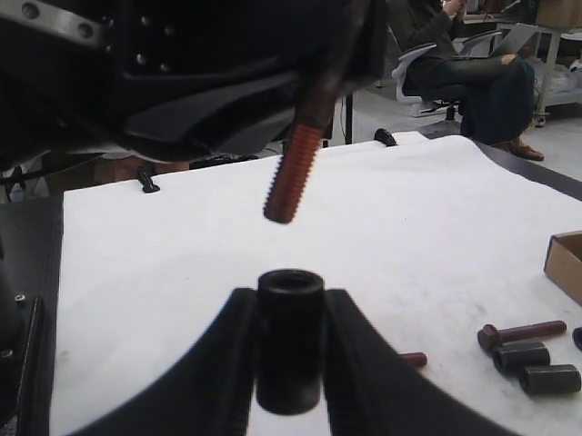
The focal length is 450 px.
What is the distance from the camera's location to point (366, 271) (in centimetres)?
43.9

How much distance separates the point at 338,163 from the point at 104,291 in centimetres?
40.1

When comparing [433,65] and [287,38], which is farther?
[433,65]

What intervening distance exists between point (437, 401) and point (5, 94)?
18.2 cm

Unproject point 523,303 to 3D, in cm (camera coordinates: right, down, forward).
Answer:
(19.9, 9.1, 38.7)

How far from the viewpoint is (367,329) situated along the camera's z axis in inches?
3.69

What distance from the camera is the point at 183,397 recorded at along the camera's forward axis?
68 millimetres

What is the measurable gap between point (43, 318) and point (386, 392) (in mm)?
394

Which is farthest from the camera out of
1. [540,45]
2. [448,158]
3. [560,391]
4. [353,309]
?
[540,45]

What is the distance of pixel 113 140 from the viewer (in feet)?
0.50

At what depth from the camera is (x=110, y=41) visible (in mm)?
144

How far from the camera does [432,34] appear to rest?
239.9cm

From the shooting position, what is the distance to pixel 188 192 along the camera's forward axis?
2.057 ft

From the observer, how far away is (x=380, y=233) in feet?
1.65

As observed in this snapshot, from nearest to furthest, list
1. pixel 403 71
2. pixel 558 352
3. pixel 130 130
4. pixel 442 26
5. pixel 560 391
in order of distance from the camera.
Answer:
1. pixel 130 130
2. pixel 560 391
3. pixel 558 352
4. pixel 442 26
5. pixel 403 71

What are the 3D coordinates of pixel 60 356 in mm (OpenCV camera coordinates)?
(-183, 124, 351)

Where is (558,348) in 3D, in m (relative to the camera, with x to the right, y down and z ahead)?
(0.201, 0.114, 0.339)

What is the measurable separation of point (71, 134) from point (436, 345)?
29.5 centimetres

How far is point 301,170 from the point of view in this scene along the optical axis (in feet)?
0.38

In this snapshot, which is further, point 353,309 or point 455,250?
point 455,250

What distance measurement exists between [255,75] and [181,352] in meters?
0.29

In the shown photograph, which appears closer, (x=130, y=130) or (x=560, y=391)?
(x=130, y=130)

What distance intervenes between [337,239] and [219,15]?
1.271 ft
